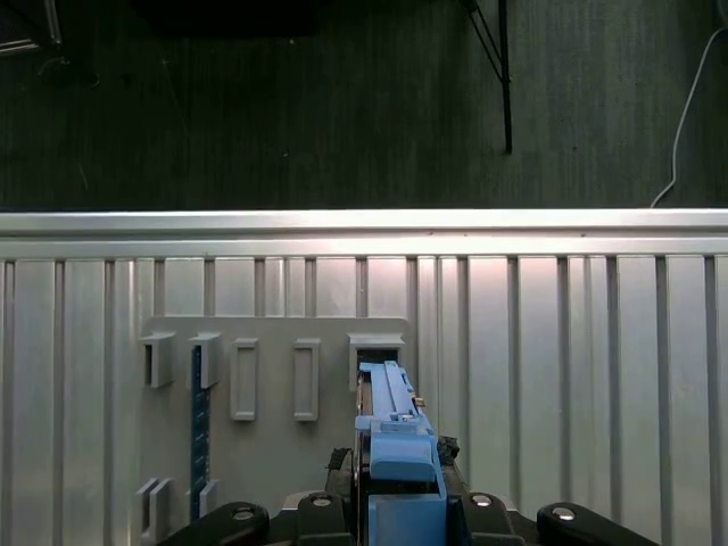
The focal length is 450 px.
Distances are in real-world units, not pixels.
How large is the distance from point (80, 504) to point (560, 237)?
0.430 meters

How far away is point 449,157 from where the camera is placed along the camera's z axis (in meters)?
1.167

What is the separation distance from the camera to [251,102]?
1168 millimetres

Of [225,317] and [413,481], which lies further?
[225,317]

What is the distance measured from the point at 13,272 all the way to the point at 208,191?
850mm

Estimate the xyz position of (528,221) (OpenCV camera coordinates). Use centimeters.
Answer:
(13.0, -4.5, 35.4)

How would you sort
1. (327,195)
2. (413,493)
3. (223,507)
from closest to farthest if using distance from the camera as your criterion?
1. (223,507)
2. (413,493)
3. (327,195)

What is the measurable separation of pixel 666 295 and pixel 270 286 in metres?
0.314

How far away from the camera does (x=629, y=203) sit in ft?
3.850

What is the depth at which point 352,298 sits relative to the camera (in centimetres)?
35.1

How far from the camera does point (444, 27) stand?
117.7 cm

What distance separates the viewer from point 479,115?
3.843 ft

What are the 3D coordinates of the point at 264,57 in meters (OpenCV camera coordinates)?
(-0.261, -0.578, 1.170)

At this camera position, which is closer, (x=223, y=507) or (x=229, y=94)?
(x=223, y=507)

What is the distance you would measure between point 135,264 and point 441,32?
111.2 centimetres

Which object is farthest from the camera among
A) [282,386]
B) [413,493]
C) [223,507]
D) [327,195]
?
[327,195]

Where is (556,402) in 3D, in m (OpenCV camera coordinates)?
(0.151, 0.097, 0.351)

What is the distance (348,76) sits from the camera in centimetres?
117.0

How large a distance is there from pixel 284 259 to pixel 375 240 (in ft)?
0.238

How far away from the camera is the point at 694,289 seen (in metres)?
0.354

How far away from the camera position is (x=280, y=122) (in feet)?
3.828

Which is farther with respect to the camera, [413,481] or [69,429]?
[69,429]

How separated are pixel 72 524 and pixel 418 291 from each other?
32.4 centimetres
